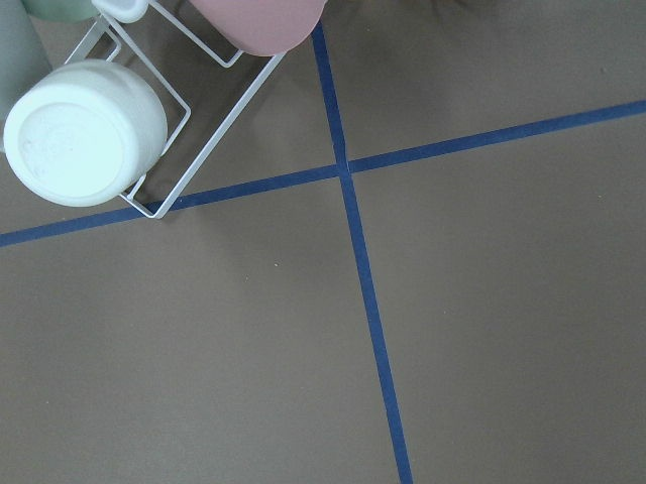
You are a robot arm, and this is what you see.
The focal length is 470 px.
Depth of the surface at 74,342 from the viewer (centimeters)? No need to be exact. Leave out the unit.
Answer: 38
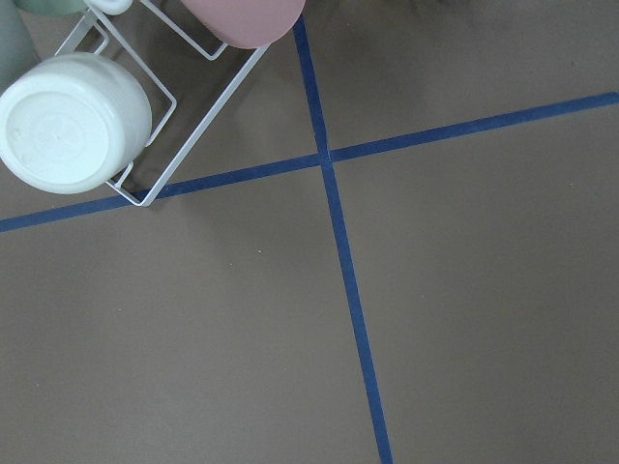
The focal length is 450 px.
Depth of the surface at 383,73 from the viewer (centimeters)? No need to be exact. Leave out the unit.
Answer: 36
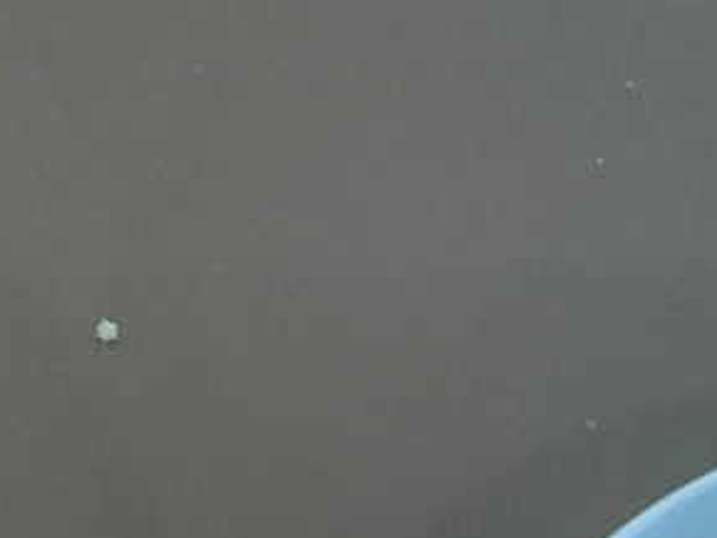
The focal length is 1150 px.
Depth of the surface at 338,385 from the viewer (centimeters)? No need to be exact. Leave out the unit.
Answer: 19
